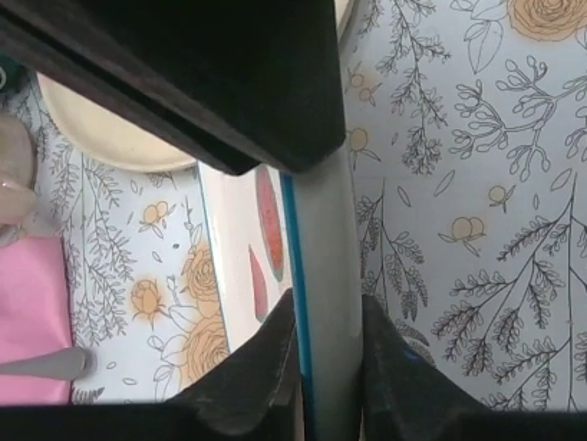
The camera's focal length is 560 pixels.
- Is it the case that the surface at column 541, row 280 lies farther from the camera than the surface at column 119, row 316?
- No.
- Is it the case that the surface at column 240, row 73 lies farther from the camera than the surface at column 474, row 388?
- No.
- Is it the case that the surface at column 256, row 367 lies farther from the camera than the surface at column 191, row 242?
- No.
- how far away is the surface at column 251, row 377 from the camera in this shot
Roughly is fine.
- Roughly 0.09 metres.
